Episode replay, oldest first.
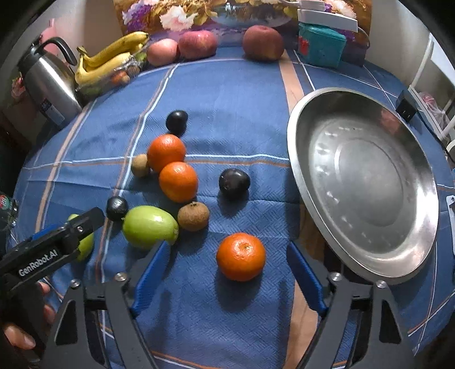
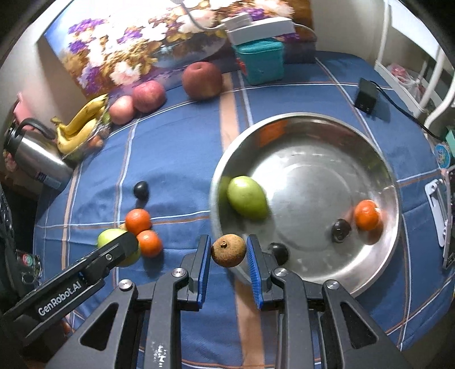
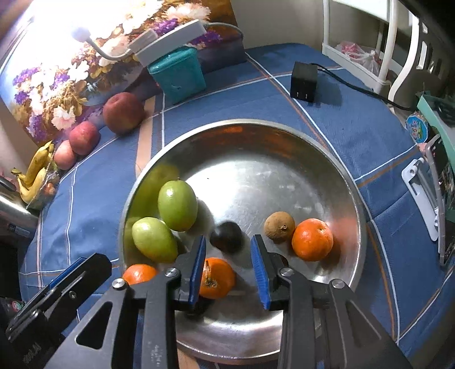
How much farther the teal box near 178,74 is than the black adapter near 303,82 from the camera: 0.033 m.
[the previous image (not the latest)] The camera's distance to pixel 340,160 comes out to 0.193 m.
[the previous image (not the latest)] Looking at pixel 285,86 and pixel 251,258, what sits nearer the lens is pixel 251,258.
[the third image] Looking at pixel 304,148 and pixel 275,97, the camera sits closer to pixel 304,148.
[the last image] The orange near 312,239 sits 0.116 m from the camera.
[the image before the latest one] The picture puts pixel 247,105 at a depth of 0.256 m.
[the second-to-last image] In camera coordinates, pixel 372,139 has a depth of 0.189 m.
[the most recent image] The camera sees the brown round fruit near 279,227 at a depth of 0.131 m.
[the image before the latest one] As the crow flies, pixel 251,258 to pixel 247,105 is 0.243 m.
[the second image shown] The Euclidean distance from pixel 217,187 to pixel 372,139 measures 0.248 m.
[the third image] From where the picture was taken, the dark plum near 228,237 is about 0.140 m away.
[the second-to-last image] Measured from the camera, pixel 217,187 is 0.188 m away.
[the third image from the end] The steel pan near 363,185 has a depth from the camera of 0.143 m.
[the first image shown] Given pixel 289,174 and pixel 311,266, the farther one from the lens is pixel 289,174.
